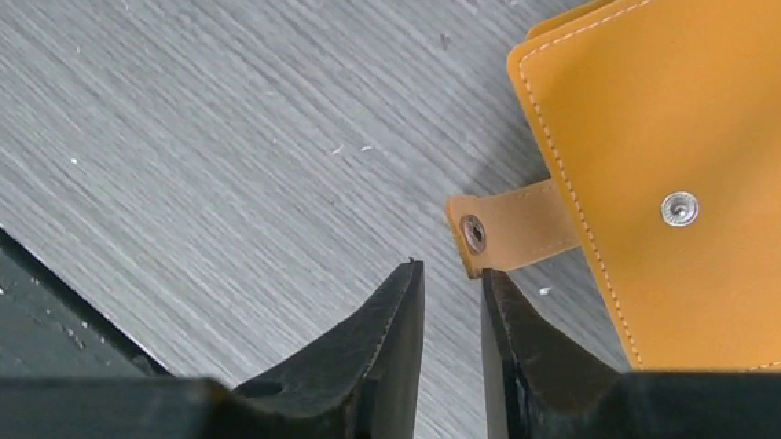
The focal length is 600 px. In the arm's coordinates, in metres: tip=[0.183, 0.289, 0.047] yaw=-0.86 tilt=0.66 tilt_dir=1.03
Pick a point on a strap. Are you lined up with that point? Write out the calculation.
Strap: at (513, 229)
Where the gripper would land, going straight down: (476, 239)
Error right in the picture ≈ 0.014 m
Error up in the picture ≈ 0.008 m
Picture right, in the arm's axes = (cos(yaw), sin(yaw)) = (cos(-0.86), sin(-0.86)) = (0.652, -0.758)
Picture up, in the arm's axes = (-sin(yaw), cos(yaw)) = (0.758, 0.652)
Move = error right * picture right + error up * picture up = 0.014 * (0.652, -0.758) + 0.008 * (0.758, 0.652) = (0.015, -0.005) m
New position = tip + move = (0.183, 0.289) + (0.015, -0.005) = (0.198, 0.284) m
Distance to move = sqrt(0.015^2 + (-0.005)^2) = 0.016 m
Lined up (within 0.02 m)? 0.016 < 0.02, so yes
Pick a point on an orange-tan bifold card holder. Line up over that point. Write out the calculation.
Orange-tan bifold card holder: at (723, 197)
Where the gripper would land, going straight down: (476, 239)
Error right in the picture ≈ 0.065 m
Error up in the picture ≈ 0.023 m
Picture right, in the arm's axes = (cos(yaw), sin(yaw)) = (cos(-0.86), sin(-0.86)) = (0.652, -0.758)
Picture up, in the arm's axes = (-sin(yaw), cos(yaw)) = (0.758, 0.652)
Move = error right * picture right + error up * picture up = 0.065 * (0.652, -0.758) + 0.023 * (0.758, 0.652) = (0.060, -0.034) m
New position = tip + move = (0.183, 0.289) + (0.060, -0.034) = (0.243, 0.255) m
Distance to move = sqrt(0.060^2 + (-0.034)^2) = 0.069 m
Lined up before the move (within 0.02 m)? 0.069 >= 0.02, so no
